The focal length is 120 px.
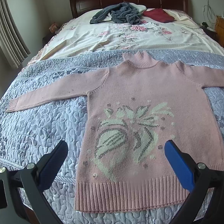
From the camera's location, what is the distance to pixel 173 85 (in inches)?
16.12

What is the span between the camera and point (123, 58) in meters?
0.58

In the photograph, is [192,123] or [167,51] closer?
[192,123]

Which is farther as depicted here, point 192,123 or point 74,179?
point 192,123

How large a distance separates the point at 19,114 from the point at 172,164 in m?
0.57

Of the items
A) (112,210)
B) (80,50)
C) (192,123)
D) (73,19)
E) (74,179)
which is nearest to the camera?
(112,210)

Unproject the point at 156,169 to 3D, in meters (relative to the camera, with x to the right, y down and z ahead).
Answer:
(0.107, 0.141, 0.249)

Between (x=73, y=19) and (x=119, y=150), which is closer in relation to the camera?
(x=119, y=150)

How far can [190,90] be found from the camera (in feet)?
1.22

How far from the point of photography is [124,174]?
25.4cm

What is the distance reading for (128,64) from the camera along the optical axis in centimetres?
49.6

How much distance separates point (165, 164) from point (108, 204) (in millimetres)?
171

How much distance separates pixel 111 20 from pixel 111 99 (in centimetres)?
110.9

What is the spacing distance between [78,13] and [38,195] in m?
2.06

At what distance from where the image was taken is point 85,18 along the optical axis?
108.0 centimetres

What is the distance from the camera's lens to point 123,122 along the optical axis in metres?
0.33

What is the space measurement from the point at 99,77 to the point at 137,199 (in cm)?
46.4

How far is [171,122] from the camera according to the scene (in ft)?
1.03

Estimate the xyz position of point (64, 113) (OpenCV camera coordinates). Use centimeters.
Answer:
(-16.5, 0.4, 38.9)

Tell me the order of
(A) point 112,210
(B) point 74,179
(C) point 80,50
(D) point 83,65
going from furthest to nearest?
1. (C) point 80,50
2. (D) point 83,65
3. (B) point 74,179
4. (A) point 112,210

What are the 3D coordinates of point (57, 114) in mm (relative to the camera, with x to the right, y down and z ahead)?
(-191, 10, 384)

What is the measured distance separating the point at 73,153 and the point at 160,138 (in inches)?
9.48

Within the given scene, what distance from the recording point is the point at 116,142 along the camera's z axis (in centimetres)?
29.4
